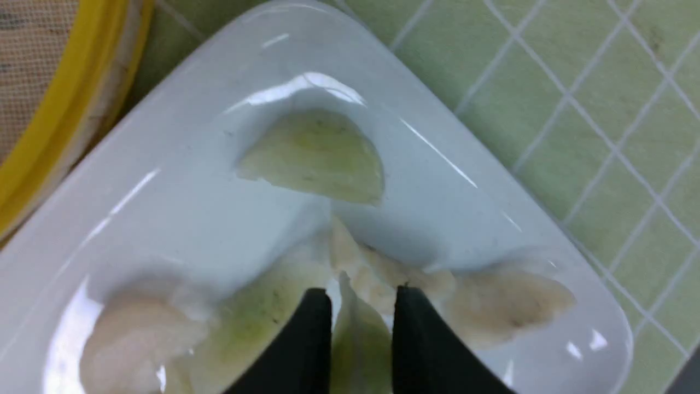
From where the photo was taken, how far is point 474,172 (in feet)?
0.695

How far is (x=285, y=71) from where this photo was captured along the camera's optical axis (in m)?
0.184

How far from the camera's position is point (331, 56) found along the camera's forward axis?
18.5cm

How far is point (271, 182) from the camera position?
18.9 centimetres

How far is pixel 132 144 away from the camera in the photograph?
0.166m

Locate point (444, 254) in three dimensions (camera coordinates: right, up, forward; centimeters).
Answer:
(4.1, -2.3, 22.0)

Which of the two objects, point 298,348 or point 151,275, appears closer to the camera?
point 298,348

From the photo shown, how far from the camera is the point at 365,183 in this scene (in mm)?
197

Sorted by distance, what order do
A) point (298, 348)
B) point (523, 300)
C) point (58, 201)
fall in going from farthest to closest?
point (523, 300) > point (58, 201) > point (298, 348)

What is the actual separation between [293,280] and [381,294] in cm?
3.5

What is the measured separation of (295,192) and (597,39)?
16.6 centimetres

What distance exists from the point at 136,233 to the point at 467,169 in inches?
5.27

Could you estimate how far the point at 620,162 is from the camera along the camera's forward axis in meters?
0.252

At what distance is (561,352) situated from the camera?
0.242 meters

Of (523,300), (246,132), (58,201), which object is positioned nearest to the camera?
(58,201)

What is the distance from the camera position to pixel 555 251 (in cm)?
22.6

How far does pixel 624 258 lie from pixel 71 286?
25.6 centimetres

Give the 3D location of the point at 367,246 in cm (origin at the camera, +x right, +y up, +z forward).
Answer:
(0.6, -1.8, 20.3)

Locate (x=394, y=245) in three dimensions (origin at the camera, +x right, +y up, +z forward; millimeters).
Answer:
(18, -18, 212)

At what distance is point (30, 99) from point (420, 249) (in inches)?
5.98

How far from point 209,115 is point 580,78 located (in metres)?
0.175

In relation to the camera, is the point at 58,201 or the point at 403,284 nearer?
the point at 58,201
